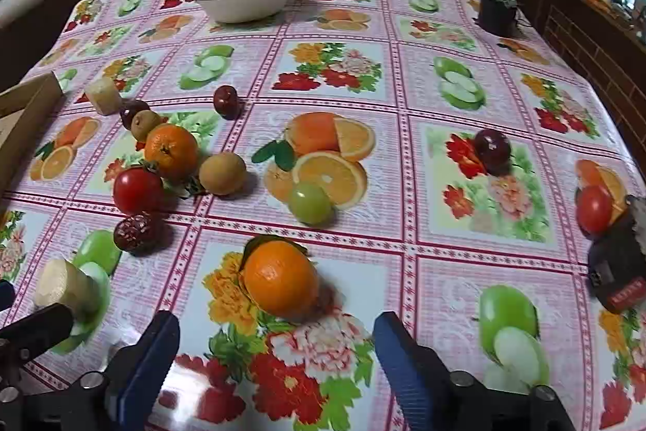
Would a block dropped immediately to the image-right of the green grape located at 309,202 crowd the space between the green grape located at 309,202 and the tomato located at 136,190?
no
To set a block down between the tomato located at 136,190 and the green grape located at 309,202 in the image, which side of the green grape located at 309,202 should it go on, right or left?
left
